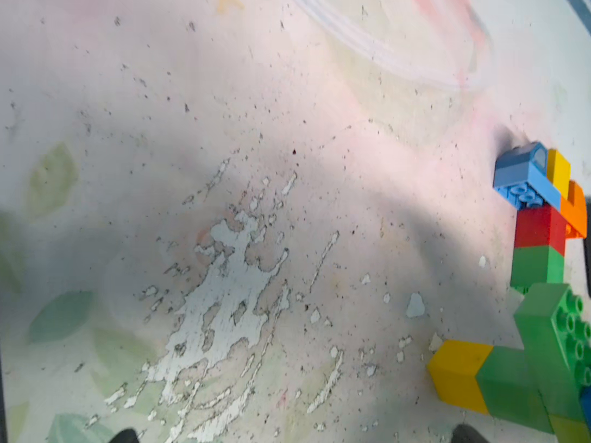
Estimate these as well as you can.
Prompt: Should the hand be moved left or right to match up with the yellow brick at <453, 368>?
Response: right

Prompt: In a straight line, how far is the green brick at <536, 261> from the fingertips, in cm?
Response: about 33.0 cm

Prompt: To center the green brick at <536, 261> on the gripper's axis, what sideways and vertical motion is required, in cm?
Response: 22.4 cm to the right and 9.2 cm down

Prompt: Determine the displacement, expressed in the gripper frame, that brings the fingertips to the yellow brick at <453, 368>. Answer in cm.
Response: 11.2 cm to the right, 11.1 cm down and 12.4 cm forward

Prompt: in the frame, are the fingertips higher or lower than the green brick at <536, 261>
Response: lower

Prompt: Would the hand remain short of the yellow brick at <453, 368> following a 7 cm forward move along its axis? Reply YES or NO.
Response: YES

